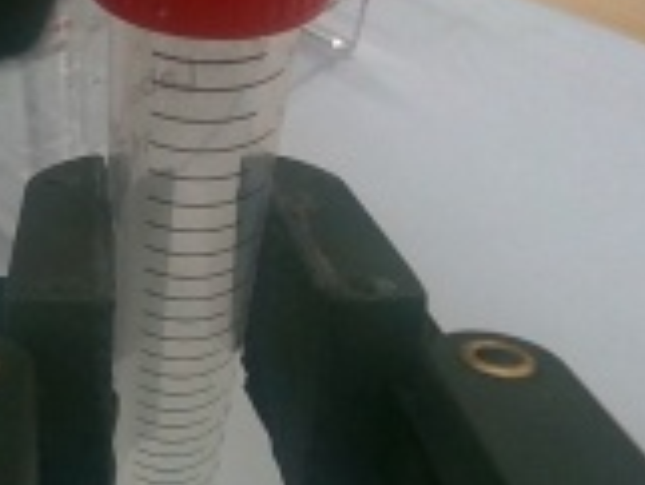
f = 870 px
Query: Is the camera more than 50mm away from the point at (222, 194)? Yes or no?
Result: Yes
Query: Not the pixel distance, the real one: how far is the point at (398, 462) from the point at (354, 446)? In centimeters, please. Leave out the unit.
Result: 0.4
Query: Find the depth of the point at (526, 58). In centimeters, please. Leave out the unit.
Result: 34.9
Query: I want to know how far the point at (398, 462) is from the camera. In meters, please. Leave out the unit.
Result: 0.082
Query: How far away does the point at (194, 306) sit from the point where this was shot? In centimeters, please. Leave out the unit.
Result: 8.2
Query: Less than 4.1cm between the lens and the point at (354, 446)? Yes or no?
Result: No
